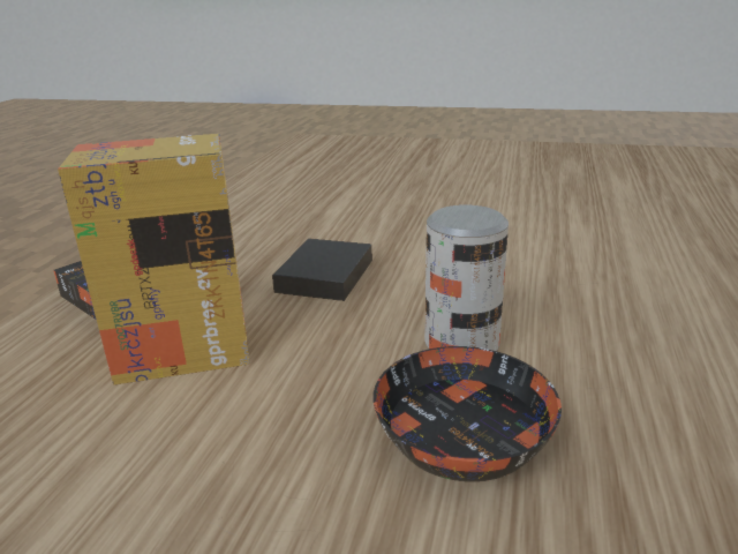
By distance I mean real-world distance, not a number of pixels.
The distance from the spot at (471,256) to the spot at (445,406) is 11.6 centimetres.
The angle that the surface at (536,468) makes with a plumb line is 90°.
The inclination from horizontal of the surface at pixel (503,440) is 0°.
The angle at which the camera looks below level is 26°.
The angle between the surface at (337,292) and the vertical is 0°.
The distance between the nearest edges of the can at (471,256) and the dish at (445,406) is 1.8 centimetres.
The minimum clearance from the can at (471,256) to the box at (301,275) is 10.6 centimetres.
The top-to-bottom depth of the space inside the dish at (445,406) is 2.4 centimetres.
